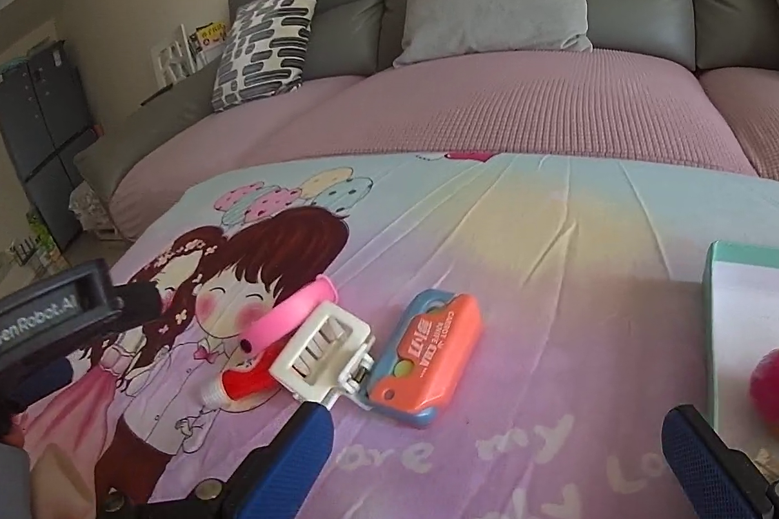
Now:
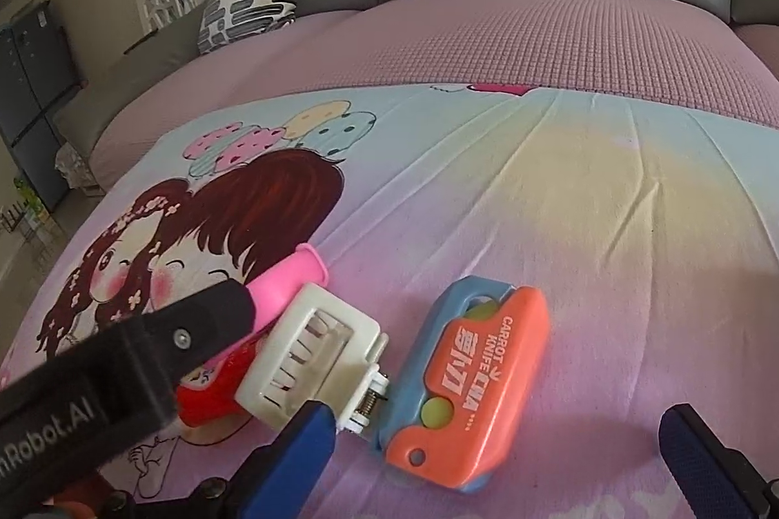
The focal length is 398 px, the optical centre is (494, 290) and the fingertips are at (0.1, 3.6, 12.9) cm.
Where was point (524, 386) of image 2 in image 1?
[461, 355]
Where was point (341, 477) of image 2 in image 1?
[340, 422]
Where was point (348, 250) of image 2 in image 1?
[351, 279]
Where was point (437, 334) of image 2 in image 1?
[407, 324]
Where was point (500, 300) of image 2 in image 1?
[447, 302]
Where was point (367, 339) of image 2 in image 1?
[361, 336]
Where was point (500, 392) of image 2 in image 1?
[444, 355]
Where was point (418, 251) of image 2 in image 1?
[399, 278]
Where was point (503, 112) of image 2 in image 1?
[469, 176]
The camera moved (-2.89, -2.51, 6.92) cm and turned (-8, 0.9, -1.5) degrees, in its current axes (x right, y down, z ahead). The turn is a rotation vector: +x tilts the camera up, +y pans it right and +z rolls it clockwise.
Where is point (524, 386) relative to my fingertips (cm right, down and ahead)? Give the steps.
Match in image 1: (461, 355)
Lens distortion: small
Corrected for the turn = (461, 355) rotated by (8, -0.9, 1.5) degrees = (454, 298)
Disparity in y = 298 - 386 = -88 px
Pixels from centre = 298 - 290 = 8 px
Depth = (focal length · move down - pixels from centre · move ahead) / disparity = (398 · (-2.51) - 8 · 6.92) / (-88) = (-998.98 - 55.36) / (-88) = -1054.34 / (-88) = 12.0 cm
Right of the camera = (x - centre x) · depth / focal length = (524 - 494) · 12.0 / 398 = 0.9 cm
Down from the camera = (y - centre y) · depth / focal length = (386 - 290) · 12.0 / 398 = 2.9 cm
From the fingertips = (right, down, depth) - fingertips = (0.9, 2.9, 12.0) - (0.1, 3.6, 12.9) = (0.8, -0.7, -0.9) cm
If I closed now, would that point be between the fingertips? yes
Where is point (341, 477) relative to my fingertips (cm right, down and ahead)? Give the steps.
Match in image 1: (340, 422)
Lens distortion: noticeable, but triangulation still works here
Corrected for the turn = (340, 422) rotated by (8, -0.9, 1.5) degrees = (336, 359)
Disparity in y = 359 - 477 = -118 px
Pixels from centre = 359 - 290 = 69 px
Depth = (focal length · move down - pixels from centre · move ahead) / disparity = (398 · (-2.51) - 69 · 6.92) / (-118) = (-998.98 - 477.48) / (-118) = -1476.46 / (-118) = 12.5 cm
Right of the camera ≈ -5.5 cm
Down from the camera ≈ 6.8 cm
From the fingertips = (right, down, depth) - fingertips = (-5.5, 6.8, 12.5) - (0.1, 3.6, 12.9) = (-5.6, 3.2, -0.4) cm
If I closed now, would that point be between the fingertips? no
